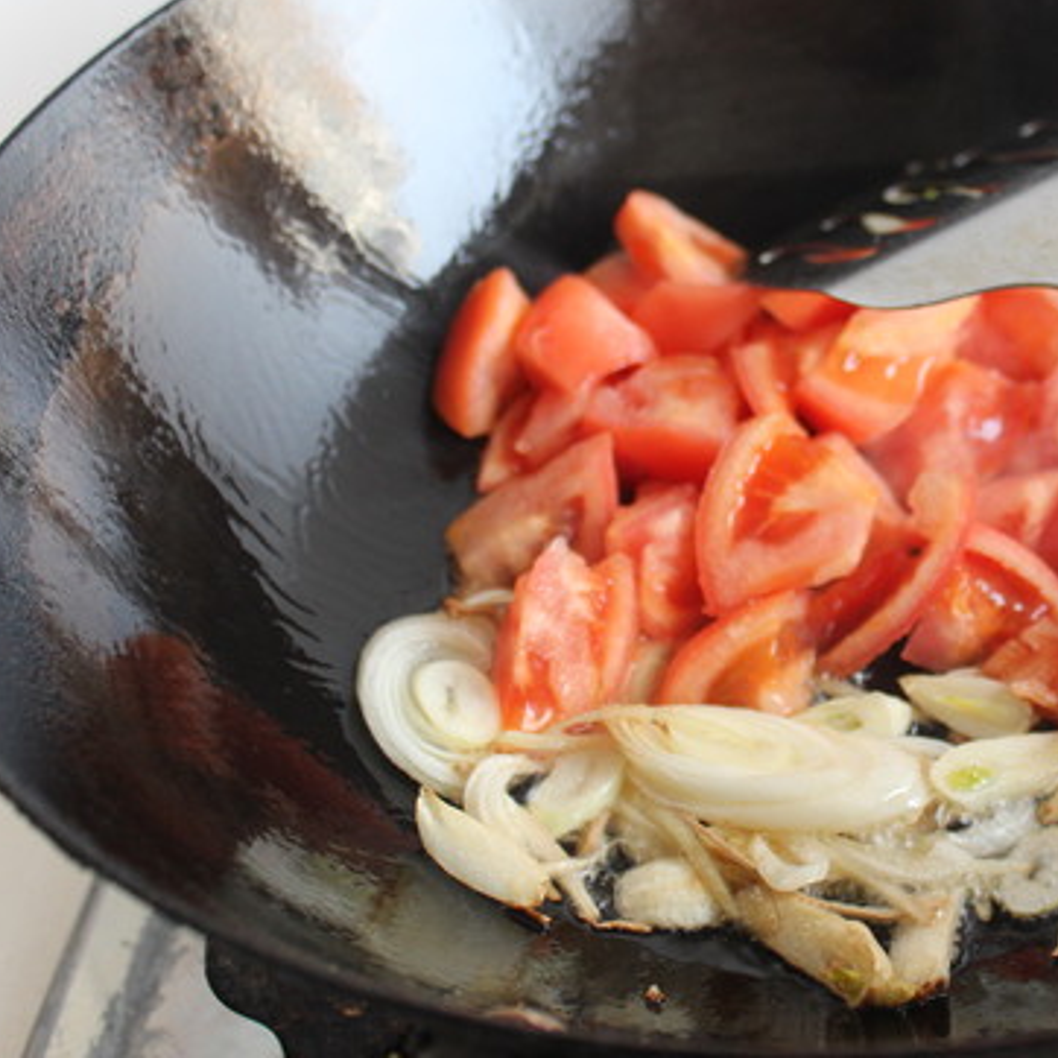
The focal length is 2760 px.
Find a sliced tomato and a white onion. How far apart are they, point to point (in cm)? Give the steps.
Sliced tomato: pixel (904, 583), depth ≈ 45.0 cm
White onion: pixel (764, 770), depth ≈ 41.8 cm
Difference in the image plane ≈ 3.4 cm
Depth difference = 45.0 - 41.8 = 3.2 cm
Straight-line distance = √(difference in the image plane² + depth difference²) = √(3.4² + 3.2²) = 4.7 cm
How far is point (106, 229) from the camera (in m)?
0.448
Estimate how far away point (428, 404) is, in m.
0.492
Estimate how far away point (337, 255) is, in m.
0.486
